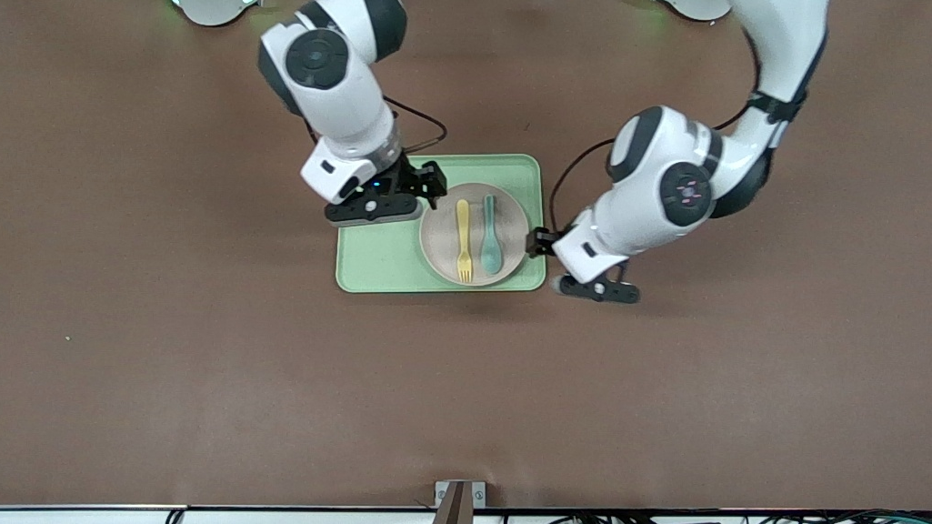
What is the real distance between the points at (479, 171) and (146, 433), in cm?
74.0
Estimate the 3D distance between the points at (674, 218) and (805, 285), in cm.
60.6
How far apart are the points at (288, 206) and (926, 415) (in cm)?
116.6
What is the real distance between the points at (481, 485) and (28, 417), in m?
0.775
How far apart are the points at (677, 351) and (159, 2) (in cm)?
127.8
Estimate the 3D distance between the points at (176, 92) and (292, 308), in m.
0.534
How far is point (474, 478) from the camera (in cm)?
97.0
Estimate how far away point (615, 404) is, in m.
1.012
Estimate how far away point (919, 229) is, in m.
1.112
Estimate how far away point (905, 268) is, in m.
1.085
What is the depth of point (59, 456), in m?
1.000
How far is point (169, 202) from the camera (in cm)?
116.2
